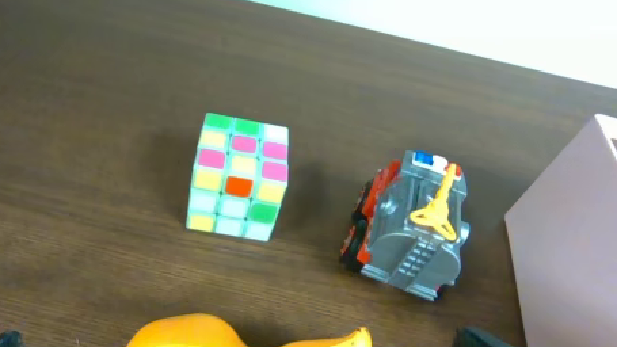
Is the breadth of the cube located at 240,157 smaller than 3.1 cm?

no

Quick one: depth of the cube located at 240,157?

0.263 m

